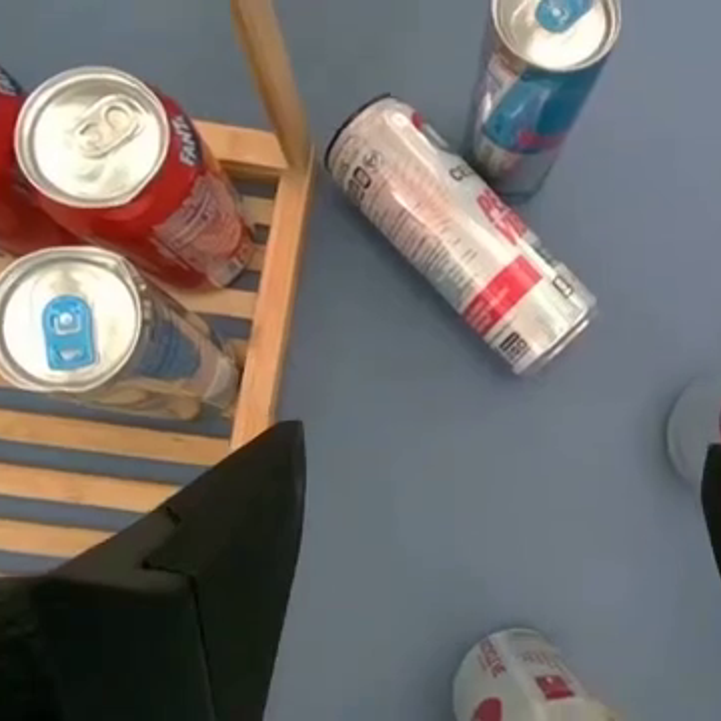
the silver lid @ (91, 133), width Probably around 0.053 m.
